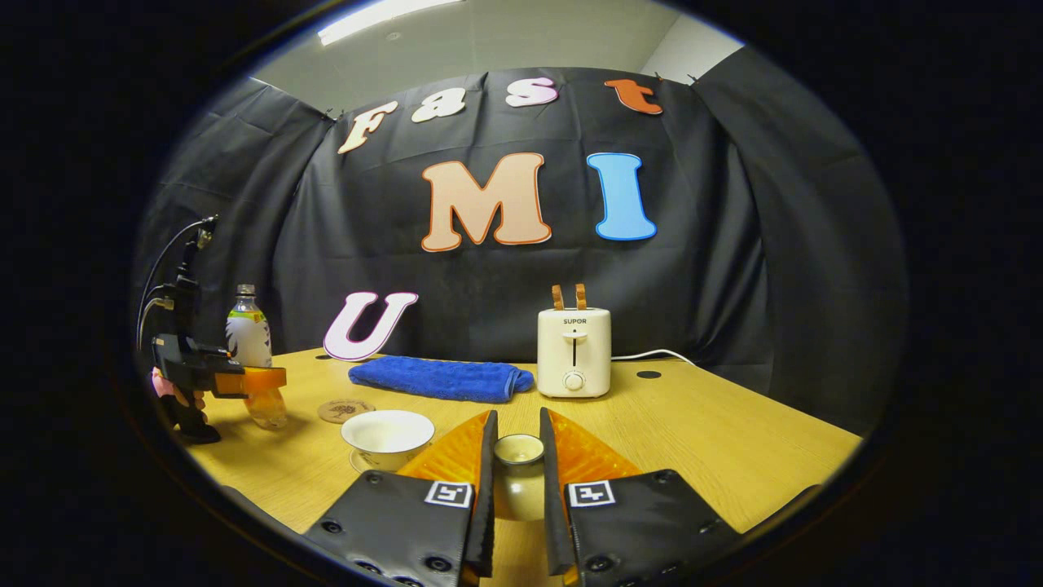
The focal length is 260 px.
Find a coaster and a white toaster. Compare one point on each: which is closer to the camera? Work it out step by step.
Coaster: pixel (338, 410), depth ≈ 31.8 cm
White toaster: pixel (574, 339), depth ≈ 43.0 cm
Compare the depths: 31.8 < 43.0
Answer: coaster
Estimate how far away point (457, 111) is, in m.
0.753
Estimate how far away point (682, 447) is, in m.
0.222
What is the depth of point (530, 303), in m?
0.761
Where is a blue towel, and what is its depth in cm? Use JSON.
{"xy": [468, 381], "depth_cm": 47.6}
